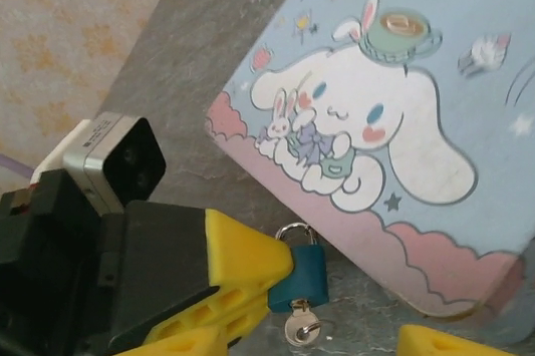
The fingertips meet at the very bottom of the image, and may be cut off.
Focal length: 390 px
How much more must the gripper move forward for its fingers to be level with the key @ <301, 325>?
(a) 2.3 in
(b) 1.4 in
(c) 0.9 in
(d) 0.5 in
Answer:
a
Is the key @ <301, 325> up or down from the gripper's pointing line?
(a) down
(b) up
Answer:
a
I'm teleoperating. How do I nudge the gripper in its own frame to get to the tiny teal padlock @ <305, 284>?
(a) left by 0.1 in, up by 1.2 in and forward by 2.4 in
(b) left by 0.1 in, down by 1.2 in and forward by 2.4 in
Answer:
b
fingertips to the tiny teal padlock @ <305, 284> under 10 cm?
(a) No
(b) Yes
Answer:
b
